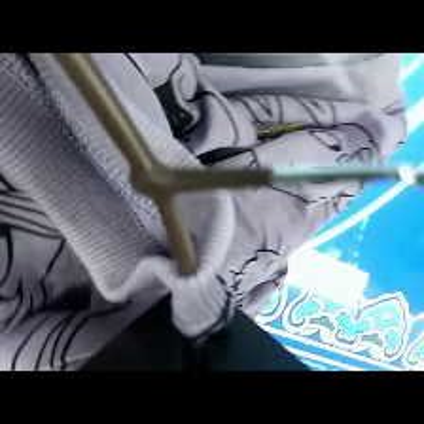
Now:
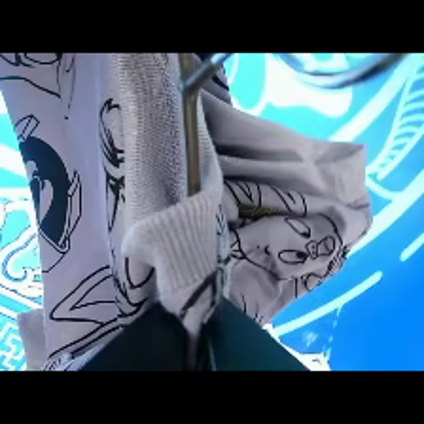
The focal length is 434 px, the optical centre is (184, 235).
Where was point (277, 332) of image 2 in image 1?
[297, 260]
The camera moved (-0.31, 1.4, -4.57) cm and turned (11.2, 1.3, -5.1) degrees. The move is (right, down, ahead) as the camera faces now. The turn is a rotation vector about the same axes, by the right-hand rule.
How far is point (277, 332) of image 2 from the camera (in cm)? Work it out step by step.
Match in image 1: (297, 260)
Lens distortion: small
Corrected for the turn = (297, 260) rotated by (-11.2, -1.3, 5.1) degrees = (284, 357)
Parallax in y = 357 − 332 = 25 px
Pixels from centre = 357 − 235 = 122 px
Depth = (focal length × move down − pixels from centre × move ahead) ÷ parallax = (434 × 1.4 − 122 × (-4.57)) ÷ 25 = (607.6 − (-557.54)) ÷ 25 = 1165.14 ÷ 25 = 46.6 cm
